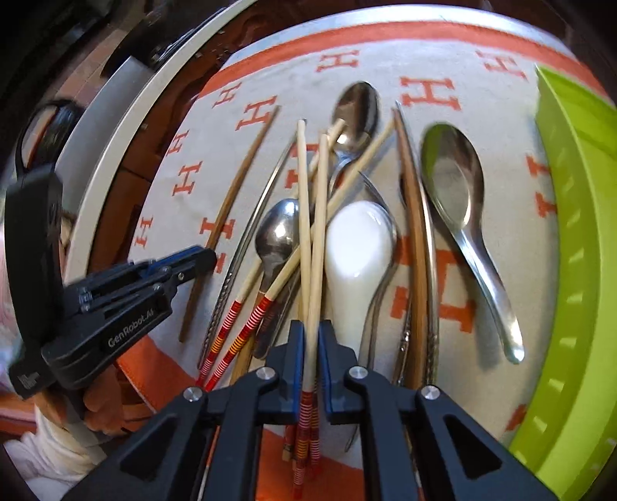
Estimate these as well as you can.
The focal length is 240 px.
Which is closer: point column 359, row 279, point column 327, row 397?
Point column 327, row 397
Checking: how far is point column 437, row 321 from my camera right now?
Approximately 98mm
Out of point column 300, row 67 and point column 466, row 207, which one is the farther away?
Point column 300, row 67
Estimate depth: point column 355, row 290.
Approximately 112mm
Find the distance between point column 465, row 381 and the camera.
Approximately 90mm
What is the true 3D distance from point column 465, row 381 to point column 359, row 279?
Approximately 80mm
